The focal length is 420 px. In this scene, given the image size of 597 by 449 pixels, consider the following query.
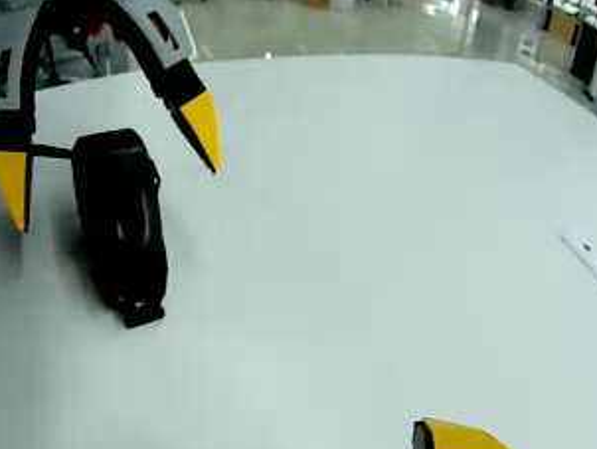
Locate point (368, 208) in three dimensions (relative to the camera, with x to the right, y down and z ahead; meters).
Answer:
(0.057, -0.012, 0.332)

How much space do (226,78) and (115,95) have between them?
0.14m

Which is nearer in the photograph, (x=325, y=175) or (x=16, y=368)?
(x=16, y=368)

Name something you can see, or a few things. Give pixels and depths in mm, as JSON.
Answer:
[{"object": "tape measure", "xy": [119, 218], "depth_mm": 212}]

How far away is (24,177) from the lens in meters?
0.19

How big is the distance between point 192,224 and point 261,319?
9.2 cm

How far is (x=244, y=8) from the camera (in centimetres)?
355.0

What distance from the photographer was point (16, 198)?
195 mm

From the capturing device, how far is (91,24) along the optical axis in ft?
0.66

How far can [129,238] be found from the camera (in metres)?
0.22

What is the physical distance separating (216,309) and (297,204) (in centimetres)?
11.6

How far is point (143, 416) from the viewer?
0.592ft

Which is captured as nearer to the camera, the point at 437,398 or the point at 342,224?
the point at 437,398

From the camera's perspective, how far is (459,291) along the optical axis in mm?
280

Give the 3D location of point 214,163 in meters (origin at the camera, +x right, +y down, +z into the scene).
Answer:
(-0.048, -0.036, 0.238)

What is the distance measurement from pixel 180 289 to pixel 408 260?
6.28 inches

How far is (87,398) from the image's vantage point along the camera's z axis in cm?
18.0
